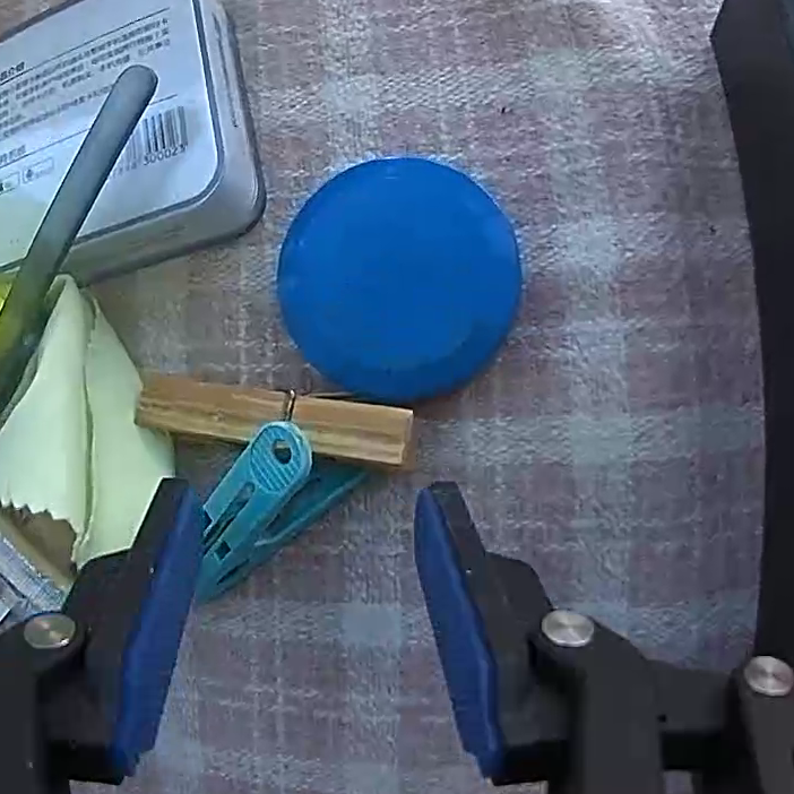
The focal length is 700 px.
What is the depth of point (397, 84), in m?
0.154
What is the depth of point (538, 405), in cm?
13.5
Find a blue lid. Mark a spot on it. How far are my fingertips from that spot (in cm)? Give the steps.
Where the fingertips would meet: pixel (311, 509), depth ≈ 12.9 cm
Blue lid: pixel (402, 275), depth ≈ 13.4 cm
Forward = object depth - fingertip depth = 13.4 - 12.9 = 0.5 cm
Right of the fingertips ≈ 1.7 cm
Down from the fingertips ≈ -4.5 cm
Straight-line distance = √(forward² + right² + down²) = √(0.5² + 1.7² + (-4.5)²) = 4.8 cm
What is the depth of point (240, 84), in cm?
16.0
